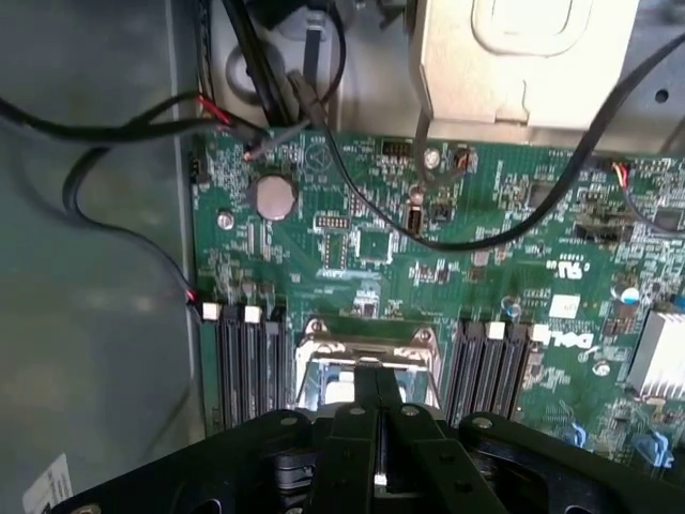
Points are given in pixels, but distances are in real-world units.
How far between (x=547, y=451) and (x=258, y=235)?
0.156 m

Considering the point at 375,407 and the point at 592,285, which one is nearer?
the point at 375,407

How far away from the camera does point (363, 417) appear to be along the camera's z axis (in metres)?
0.106

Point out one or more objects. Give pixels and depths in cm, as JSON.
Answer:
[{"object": "ribbed pale heatsink", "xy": [664, 353], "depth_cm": 20.1}]

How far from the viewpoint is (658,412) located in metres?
0.226

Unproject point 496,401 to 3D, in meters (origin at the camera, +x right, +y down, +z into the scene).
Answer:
(0.083, 0.075, 0.225)

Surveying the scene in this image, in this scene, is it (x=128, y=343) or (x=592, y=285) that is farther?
(x=592, y=285)

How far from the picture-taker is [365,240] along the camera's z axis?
20.6 cm

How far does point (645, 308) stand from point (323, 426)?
186 mm

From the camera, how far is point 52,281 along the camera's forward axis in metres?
0.119

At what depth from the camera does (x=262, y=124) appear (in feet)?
0.675

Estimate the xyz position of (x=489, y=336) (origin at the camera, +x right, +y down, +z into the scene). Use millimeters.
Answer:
(69, 35, 196)

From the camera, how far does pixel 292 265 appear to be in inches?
8.36

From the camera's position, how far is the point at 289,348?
0.746 feet

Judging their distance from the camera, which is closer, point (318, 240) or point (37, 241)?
point (37, 241)

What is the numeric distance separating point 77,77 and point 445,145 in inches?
5.56

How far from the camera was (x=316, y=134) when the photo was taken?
191mm

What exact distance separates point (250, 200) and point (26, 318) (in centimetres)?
10.5
